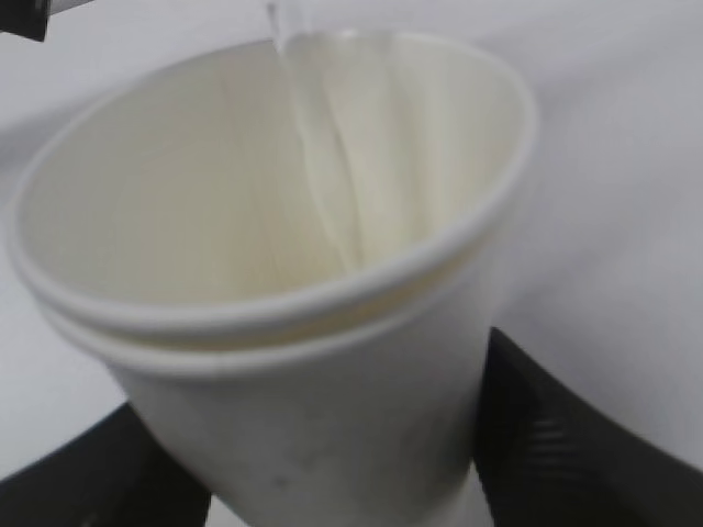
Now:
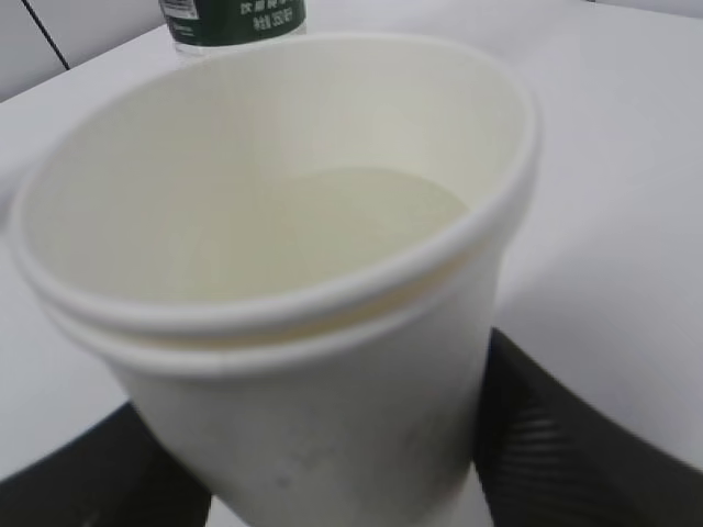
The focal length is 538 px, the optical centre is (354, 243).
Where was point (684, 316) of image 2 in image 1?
out of view
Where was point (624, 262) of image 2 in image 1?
out of view
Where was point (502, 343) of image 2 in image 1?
on the gripper
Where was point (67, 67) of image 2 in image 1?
out of view
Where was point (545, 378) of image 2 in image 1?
on the gripper
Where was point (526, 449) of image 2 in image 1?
on the gripper
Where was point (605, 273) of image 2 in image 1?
out of view
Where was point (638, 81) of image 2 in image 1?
out of view
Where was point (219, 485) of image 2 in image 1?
on the gripper
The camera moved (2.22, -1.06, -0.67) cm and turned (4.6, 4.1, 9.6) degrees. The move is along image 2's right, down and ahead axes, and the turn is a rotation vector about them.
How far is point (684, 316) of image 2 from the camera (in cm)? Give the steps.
In image 1: out of view, so can't triangulate
Depth by eye ~ 18.0 cm
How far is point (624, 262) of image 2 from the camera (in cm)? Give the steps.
In image 1: out of view, so can't triangulate
Depth by eye ~ 20.3 cm
